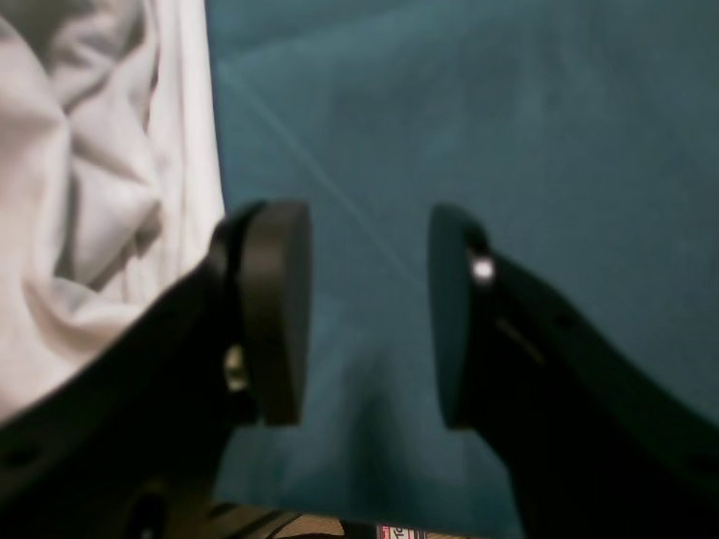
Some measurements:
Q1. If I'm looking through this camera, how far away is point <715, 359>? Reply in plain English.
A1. The camera is 13.3 centimetres from point <715, 359>.

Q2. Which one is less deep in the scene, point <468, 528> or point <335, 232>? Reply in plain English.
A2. Point <468, 528> is nearer the lens.

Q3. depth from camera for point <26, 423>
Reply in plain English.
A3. Close to 6.0 centimetres.

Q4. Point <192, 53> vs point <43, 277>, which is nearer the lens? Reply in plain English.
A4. It looks like point <43, 277> is nearer.

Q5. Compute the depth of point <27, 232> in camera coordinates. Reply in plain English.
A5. Somewhere near 16.3 centimetres.

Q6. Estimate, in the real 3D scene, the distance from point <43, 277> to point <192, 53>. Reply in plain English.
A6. 10.4 centimetres

